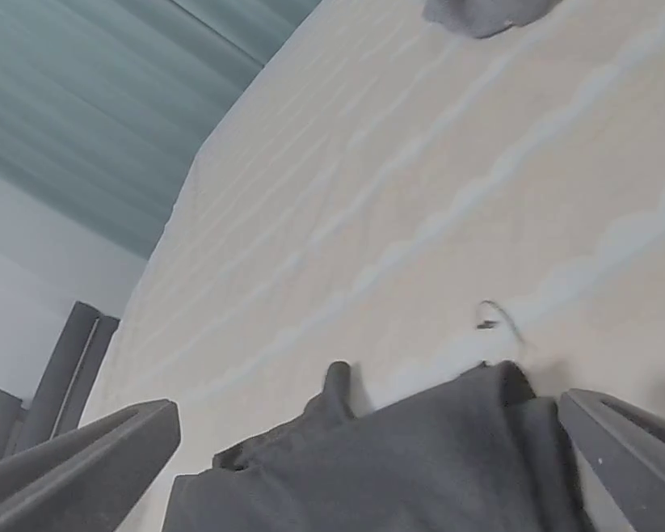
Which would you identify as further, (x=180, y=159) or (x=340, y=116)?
(x=180, y=159)

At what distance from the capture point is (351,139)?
0.375m

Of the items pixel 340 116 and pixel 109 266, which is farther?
pixel 109 266

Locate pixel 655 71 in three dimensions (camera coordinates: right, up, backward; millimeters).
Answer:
(142, 80, -139)

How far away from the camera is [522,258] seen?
169mm

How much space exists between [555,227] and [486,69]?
0.141 meters

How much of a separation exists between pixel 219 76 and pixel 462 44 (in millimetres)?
1539

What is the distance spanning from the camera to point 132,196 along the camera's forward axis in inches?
85.07

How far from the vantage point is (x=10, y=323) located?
2.187 meters

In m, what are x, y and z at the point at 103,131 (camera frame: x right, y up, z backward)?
(-1.126, 0.616, -1.827)

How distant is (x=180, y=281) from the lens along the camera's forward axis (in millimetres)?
679

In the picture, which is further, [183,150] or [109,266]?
[109,266]

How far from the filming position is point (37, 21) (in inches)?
54.38

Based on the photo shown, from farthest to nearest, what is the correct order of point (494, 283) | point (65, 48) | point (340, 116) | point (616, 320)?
1. point (65, 48)
2. point (340, 116)
3. point (494, 283)
4. point (616, 320)

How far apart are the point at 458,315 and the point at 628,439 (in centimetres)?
12.1

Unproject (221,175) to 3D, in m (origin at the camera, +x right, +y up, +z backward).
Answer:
(-0.230, 0.182, -0.838)

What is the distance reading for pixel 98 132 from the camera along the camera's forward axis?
1835 millimetres

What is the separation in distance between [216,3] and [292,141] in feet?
3.950

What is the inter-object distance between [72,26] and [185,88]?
0.565 m

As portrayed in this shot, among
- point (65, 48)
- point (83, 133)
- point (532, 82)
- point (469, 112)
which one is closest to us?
point (532, 82)

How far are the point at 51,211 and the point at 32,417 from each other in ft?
3.914

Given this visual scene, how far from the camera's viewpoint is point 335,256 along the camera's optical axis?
0.988 ft

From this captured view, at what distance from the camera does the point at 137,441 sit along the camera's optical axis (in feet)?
0.270
